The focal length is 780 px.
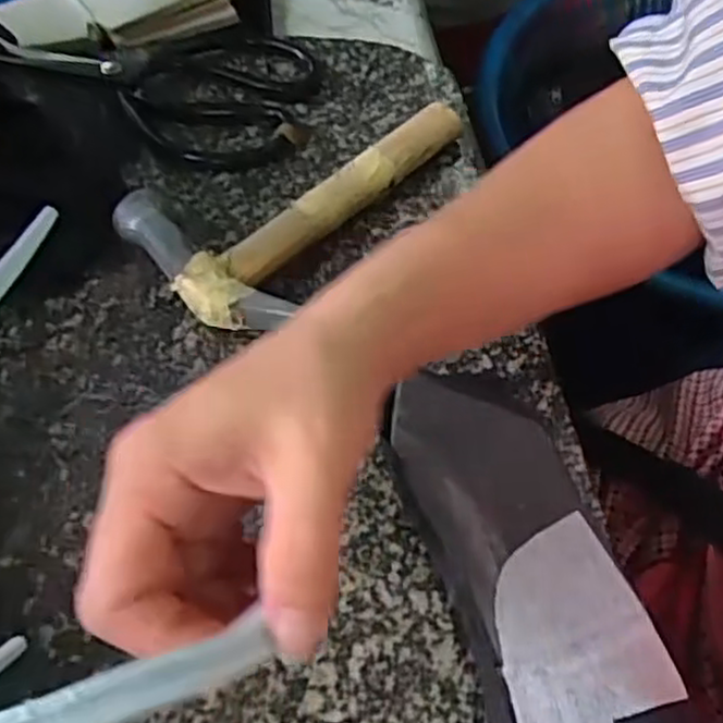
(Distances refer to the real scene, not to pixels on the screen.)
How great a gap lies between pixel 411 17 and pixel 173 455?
437 mm

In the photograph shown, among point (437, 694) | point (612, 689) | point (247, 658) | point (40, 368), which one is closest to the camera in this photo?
point (247, 658)

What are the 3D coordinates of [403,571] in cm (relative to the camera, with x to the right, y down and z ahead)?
(1.7, 8.2, 31.1)

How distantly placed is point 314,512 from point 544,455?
0.518 ft

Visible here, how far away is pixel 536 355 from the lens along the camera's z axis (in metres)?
0.361

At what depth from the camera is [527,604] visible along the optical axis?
0.943 feet

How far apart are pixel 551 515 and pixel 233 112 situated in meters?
0.294

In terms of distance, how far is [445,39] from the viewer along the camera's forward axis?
3.316 ft

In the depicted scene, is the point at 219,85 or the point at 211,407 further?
the point at 219,85

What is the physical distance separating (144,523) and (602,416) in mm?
386

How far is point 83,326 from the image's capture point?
38.0cm

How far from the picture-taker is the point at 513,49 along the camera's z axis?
82.3cm

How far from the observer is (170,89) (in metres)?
0.466

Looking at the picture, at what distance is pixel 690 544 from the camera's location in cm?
35.4

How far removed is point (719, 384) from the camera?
1.560 feet

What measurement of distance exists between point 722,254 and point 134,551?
232 millimetres

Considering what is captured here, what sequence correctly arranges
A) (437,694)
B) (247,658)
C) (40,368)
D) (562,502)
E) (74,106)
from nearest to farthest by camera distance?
1. (247,658)
2. (437,694)
3. (562,502)
4. (40,368)
5. (74,106)

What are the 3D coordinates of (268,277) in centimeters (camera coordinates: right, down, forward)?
(-4.5, -4.1, 37.9)

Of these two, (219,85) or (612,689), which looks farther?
(219,85)

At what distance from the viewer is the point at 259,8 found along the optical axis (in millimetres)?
560

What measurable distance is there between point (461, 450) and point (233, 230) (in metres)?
0.172

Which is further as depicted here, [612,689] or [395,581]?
[395,581]

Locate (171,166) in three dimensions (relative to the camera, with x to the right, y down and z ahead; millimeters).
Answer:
(-105, -109, 438)
